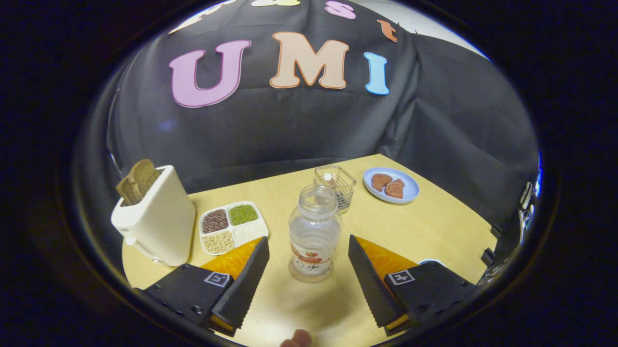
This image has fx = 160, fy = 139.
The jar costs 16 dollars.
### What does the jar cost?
16 dollars

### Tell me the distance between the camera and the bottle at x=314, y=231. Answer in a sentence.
Relative to the camera, the bottle at x=314, y=231 sits at a depth of 5.9 inches.

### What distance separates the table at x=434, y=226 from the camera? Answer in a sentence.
The distance between the lens and the table at x=434, y=226 is 12.6 inches.

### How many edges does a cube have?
A cube has twelve edges.

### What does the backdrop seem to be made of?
It seems to be made of dark fabric.

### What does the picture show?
A gripper reaches towards a clear jar on a light wooden table, with a white toaster, a divided dish of small grains and a blue plate of brown food around it, and colourful letters on a dark cloth behind.

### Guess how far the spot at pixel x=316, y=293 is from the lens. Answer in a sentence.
The range from the camera to the spot at pixel x=316, y=293 is 7.5 inches.

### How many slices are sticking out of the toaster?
There are two slices sticking out of the toaster.

